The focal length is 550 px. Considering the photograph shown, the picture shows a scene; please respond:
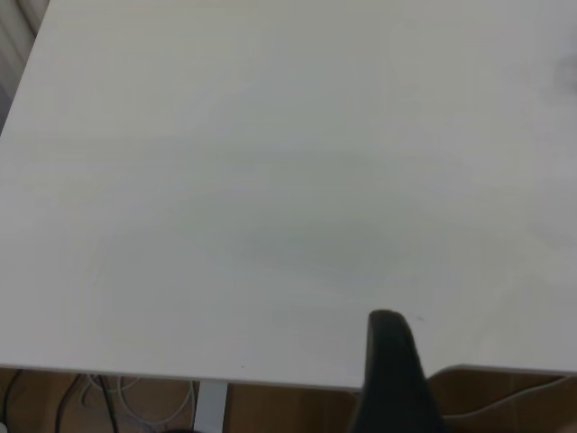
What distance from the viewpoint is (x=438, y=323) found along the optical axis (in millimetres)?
468

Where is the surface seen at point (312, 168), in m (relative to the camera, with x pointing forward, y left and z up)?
(0.539, -0.017, 0.054)

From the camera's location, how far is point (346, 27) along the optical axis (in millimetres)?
617

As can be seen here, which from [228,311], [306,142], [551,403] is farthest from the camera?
[551,403]

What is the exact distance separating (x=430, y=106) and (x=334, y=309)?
0.783 feet

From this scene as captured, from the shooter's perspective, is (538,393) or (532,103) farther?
(538,393)

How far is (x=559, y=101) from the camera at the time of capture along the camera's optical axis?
0.567 m

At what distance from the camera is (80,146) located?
55.5 centimetres

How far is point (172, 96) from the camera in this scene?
58.0 centimetres

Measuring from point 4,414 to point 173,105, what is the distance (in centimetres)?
103.2

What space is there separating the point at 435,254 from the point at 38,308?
0.350m

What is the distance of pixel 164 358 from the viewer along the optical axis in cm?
46.1

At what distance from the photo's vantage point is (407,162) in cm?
53.9

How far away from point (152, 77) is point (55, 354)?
29.8 cm

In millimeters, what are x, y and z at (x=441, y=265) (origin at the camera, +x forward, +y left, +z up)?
(491, -130, -38)

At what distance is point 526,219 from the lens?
0.509 m

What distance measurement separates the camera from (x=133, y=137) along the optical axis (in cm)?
55.8

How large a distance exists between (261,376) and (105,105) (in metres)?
0.325

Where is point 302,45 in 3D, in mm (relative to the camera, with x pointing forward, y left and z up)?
(607, -9, 195)

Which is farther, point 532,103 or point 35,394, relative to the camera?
point 35,394

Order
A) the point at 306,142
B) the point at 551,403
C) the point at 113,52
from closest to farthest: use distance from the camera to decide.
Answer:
1. the point at 306,142
2. the point at 113,52
3. the point at 551,403

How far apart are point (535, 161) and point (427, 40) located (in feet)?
0.587

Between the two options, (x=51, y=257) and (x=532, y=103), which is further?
(x=532, y=103)
